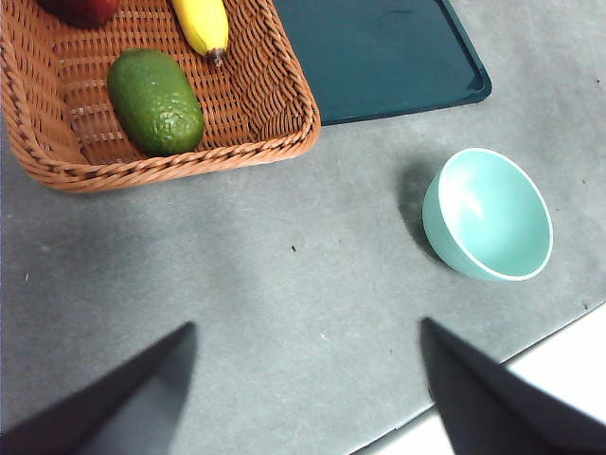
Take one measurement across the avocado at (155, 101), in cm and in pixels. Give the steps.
True size ≈ 5.2 cm
Edges: (119, 118), (190, 86)
Size in the image = sqrt((190 - 119)^2 + (118 - 86)^2) = 78 px
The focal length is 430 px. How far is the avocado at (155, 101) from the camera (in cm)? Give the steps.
Distance from the camera = focal length * true size / size in the image = 430 * 5.2 / 78 = 28.7 cm
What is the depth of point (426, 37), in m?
0.500
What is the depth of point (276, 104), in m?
0.337
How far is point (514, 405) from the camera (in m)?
0.077
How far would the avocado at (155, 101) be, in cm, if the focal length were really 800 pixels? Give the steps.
Distance from the camera = focal length * true size / size in the image = 800 * 5.2 / 78 = 53.3 cm
